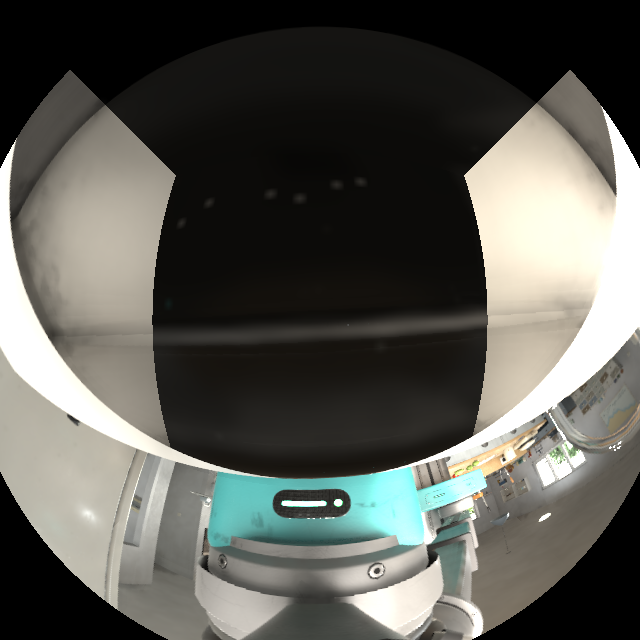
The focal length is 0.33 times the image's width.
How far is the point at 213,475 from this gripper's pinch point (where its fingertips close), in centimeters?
540.6

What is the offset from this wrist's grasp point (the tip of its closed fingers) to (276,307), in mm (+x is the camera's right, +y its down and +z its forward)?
(-4, -18, -79)

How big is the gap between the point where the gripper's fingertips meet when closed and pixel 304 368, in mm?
86

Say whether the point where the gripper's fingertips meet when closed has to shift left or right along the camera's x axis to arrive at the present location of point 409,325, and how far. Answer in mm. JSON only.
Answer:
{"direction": "right", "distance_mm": 22}

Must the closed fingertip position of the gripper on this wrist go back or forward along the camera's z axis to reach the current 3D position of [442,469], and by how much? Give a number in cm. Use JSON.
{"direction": "forward", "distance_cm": 60.0}

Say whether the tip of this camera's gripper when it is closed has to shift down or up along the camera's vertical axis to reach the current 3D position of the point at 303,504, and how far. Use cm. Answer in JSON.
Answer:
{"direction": "down", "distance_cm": 2.8}

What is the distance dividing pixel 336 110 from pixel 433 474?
3.761 ft

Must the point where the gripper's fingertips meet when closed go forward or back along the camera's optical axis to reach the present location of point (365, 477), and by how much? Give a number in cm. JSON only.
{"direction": "back", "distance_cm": 7.5}

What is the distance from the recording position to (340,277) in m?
0.037

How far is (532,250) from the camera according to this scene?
3.2 cm

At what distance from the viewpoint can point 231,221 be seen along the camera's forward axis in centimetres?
3.0

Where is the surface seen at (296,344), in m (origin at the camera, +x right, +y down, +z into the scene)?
(-0.004, 0.004, 0.039)

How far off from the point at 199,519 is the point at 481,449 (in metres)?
4.870

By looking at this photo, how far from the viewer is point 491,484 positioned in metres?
4.178

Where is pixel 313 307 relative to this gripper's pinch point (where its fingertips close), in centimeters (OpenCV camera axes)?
(0.3, -1.8, -7.9)

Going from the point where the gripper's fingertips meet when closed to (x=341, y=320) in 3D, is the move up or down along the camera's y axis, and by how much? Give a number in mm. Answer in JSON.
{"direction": "up", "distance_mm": 16}

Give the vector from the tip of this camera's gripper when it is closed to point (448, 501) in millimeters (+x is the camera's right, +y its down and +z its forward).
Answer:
(436, 594, 317)

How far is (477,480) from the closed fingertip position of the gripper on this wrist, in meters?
0.900

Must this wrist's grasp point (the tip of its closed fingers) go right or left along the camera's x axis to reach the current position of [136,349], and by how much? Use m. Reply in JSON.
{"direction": "left", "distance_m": 0.041}
